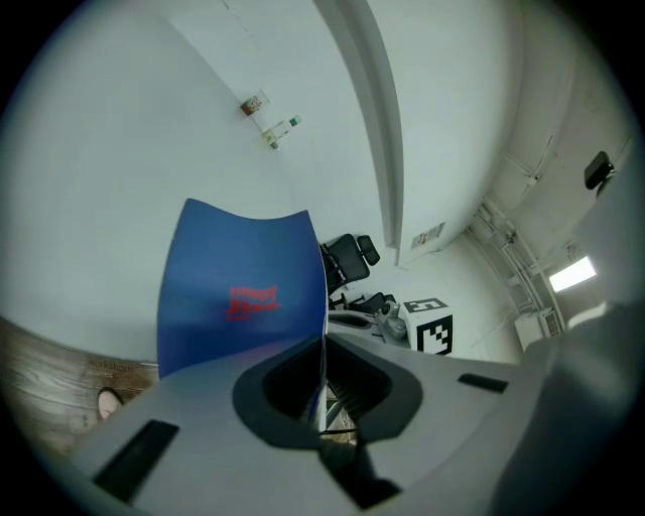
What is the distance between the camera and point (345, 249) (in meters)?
1.62

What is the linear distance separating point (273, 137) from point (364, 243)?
133.0cm

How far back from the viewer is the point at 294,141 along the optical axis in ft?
2.48

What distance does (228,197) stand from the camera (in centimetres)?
20.5

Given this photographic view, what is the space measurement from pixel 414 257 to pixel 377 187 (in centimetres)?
180.7

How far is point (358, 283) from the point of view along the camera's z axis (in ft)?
8.96

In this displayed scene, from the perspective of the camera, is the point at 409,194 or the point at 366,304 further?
the point at 366,304

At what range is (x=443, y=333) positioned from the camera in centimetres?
13.2

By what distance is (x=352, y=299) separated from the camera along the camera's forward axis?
2.67 metres

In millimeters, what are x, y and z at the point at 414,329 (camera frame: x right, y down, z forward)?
(96, 73, 135)

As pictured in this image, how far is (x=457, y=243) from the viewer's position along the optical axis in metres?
2.36

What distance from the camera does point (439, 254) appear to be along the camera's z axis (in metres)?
2.42

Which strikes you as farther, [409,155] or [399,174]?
[399,174]

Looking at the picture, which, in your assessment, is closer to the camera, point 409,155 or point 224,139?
point 224,139

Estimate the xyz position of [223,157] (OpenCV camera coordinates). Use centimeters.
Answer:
(-18.7, -19.2, 22.8)

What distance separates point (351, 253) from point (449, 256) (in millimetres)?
2172

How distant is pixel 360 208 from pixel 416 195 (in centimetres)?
53.8
